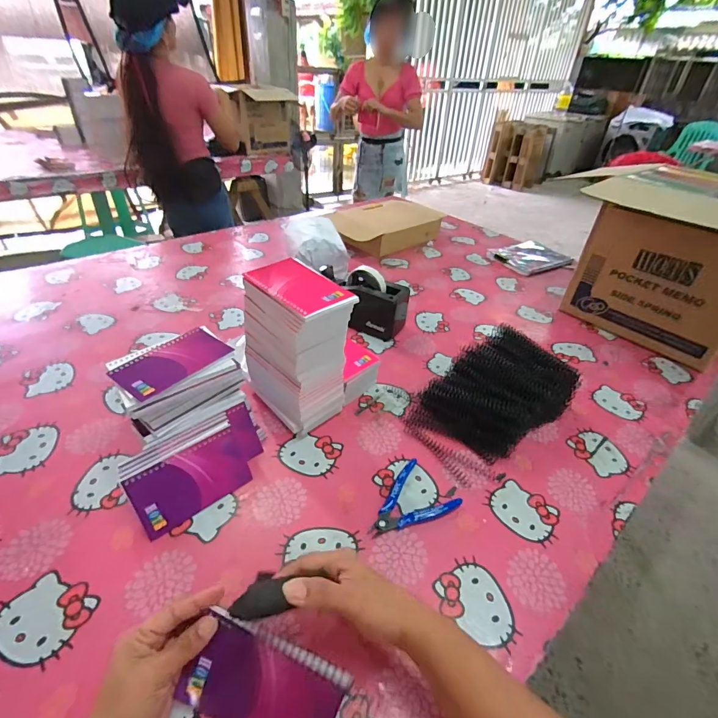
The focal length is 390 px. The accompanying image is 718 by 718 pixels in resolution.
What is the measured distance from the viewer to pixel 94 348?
70.0 cm

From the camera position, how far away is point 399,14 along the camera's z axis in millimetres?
1956

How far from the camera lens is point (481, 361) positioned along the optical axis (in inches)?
25.06

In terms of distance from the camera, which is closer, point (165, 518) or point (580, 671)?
point (165, 518)

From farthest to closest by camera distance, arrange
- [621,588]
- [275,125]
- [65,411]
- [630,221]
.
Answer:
1. [275,125]
2. [621,588]
3. [630,221]
4. [65,411]

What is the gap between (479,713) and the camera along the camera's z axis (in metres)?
0.277

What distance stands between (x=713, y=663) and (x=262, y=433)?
1.475 meters

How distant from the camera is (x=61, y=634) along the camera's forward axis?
369mm

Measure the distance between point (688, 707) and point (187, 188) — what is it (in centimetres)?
239.9

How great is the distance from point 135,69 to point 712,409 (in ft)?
8.846

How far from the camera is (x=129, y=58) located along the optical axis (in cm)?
137.3

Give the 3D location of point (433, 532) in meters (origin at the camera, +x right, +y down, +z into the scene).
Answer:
(0.091, 0.212, 0.473)

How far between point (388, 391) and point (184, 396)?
0.323 m

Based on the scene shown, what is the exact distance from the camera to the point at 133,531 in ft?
1.479

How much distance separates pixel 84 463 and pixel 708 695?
5.315 ft

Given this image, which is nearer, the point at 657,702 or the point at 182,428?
the point at 182,428

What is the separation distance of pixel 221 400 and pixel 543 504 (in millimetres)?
449

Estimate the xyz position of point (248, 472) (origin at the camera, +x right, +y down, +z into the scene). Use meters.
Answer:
(-0.147, 0.151, 0.513)

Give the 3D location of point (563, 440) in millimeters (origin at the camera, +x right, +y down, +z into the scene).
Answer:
(318, 127, 603)

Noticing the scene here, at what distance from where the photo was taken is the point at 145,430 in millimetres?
470

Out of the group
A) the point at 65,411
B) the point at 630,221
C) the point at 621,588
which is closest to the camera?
the point at 65,411

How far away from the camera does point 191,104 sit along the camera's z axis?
1.498 m

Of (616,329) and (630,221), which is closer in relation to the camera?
(630,221)
